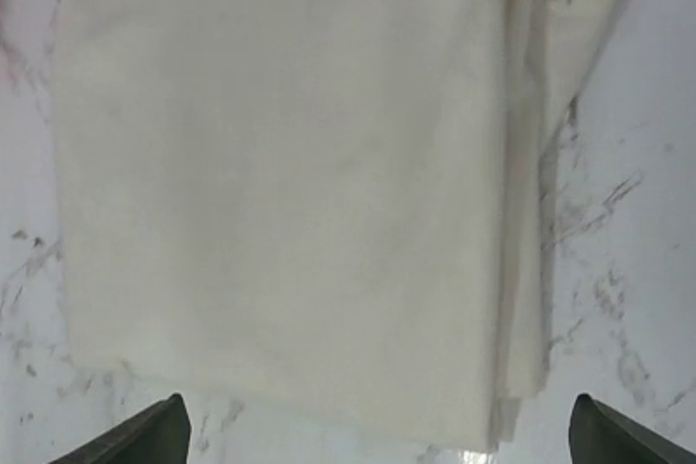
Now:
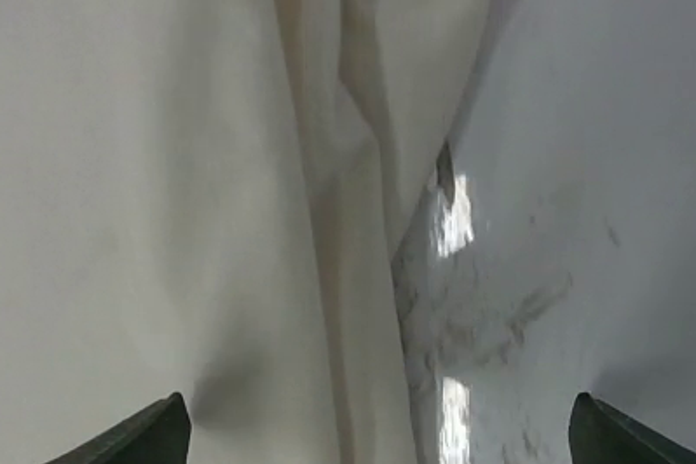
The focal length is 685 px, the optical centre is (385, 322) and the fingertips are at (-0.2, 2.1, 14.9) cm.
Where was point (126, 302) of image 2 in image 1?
[376, 184]
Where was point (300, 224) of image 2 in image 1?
[500, 127]
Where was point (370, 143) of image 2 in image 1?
[535, 91]
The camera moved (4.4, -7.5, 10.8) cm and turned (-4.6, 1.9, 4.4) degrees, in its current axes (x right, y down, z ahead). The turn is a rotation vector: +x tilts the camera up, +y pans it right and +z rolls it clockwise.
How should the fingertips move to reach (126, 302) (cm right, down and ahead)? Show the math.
Same point in image 1: (376, 184)
Lens distortion: small
Corrected for the turn = (376, 184) rotated by (4.6, -1.9, -4.4) degrees = (340, 128)
Disparity in x = 340 − 126 = 214 px
Pixels from centre = 340 − 385 = -45 px
Depth = (focal length × move right − pixels from centre × move ahead) ÷ disparity = (685 × 4.4 − (-45) × 10.8) ÷ 214 = (3014 − (-486)) ÷ 214 = 3500 ÷ 214 = 16.4 cm
Right of the camera = (x − centre x) × depth ÷ focal length = (126 − 385) × 16.4 ÷ 685 = -6.2 cm
Down from the camera = (y − centre y) × depth ÷ focal length = (302 − 322) × 16.4 ÷ 685 = -0.5 cm
Offset = (right, down, depth) − fingertips = (-6.2, -0.5, 16.4) − (-0.2, 2.1, 14.9) = (-6.0, -2.6, 1.5) cm
Is that point where the fingertips would close? no
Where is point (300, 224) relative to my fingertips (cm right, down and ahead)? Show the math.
Same point in image 1: (500, 127)
Lens distortion: small
Corrected for the turn = (500, 127) rotated by (4.6, -1.9, -4.4) degrees = (462, 59)
Disparity in y = 59 − 224 = -165 px
Pixels from centre = 59 − 322 = -263 px
Depth = (focal length × move down − pixels from centre × move ahead) ÷ disparity = (685 × (-7.5) − (-263) × 10.8) ÷ (-165) = (-5137.5 − (-2840.4)) ÷ (-165) = -2297.1 ÷ (-165) = 13.9 cm
Right of the camera = (x − centre x) × depth ÷ focal length = (300 − 385) × 13.9 ÷ 685 = -1.7 cm
Down from the camera = (y − centre y) × depth ÷ focal length = (224 − 322) × 13.9 ÷ 685 = -2.0 cm
Offset = (right, down, depth) − fingertips = (-1.7, -2.0, 13.9) − (-0.2, 2.1, 14.9) = (-1.5, -4.1, -1.0) cm
Is that point where the fingertips would close? no
